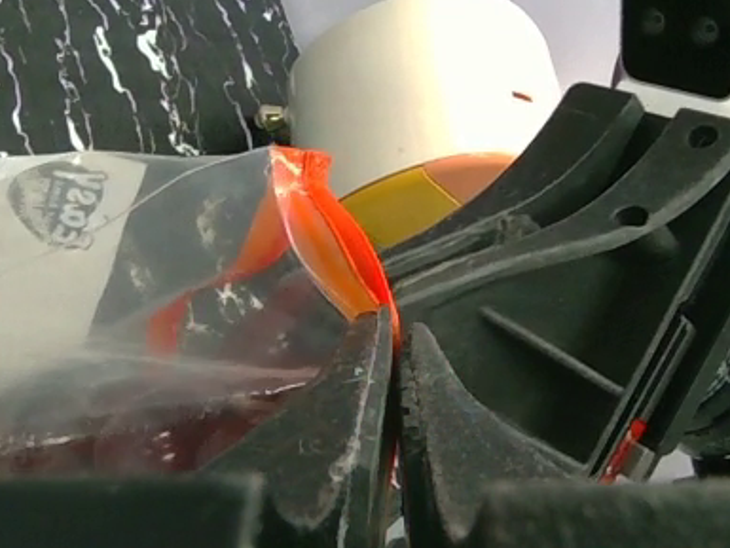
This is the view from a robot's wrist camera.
Prompt: What's the camera depth reading for the zipper located at x=332, y=237? Answer in mm.
Response: Around 150 mm.

Prompt: What's the camera depth reading for the spot at x=181, y=234? Answer in mm.
Response: Around 159 mm.

Prompt: What's the camera depth reading for the spot at x=14, y=429? Answer in mm.
Response: Around 157 mm.

